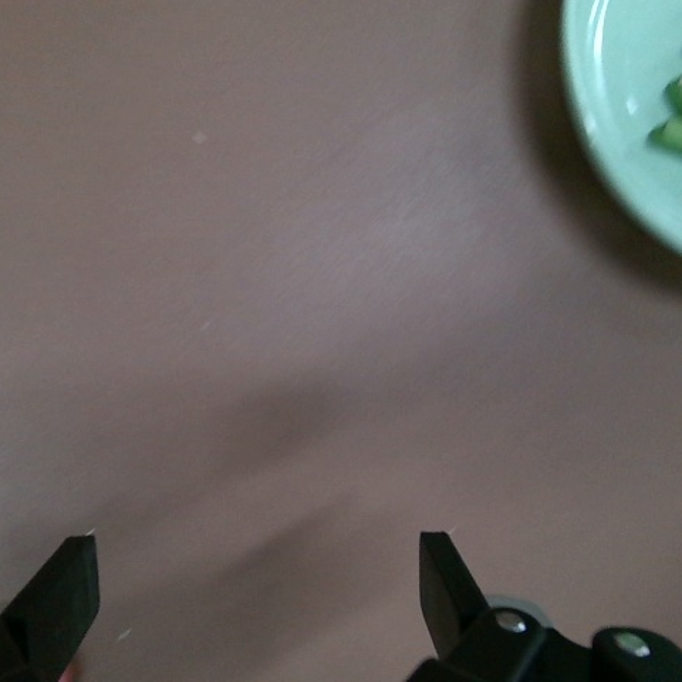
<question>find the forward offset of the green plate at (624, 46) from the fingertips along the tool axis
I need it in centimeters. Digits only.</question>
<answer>8.0</answer>
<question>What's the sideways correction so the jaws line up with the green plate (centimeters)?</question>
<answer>right 14.8</answer>
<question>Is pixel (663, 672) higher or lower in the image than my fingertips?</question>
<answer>lower</answer>
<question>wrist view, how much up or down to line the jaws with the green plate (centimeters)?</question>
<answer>up 17.4</answer>
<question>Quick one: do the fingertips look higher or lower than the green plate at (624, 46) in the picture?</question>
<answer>lower</answer>
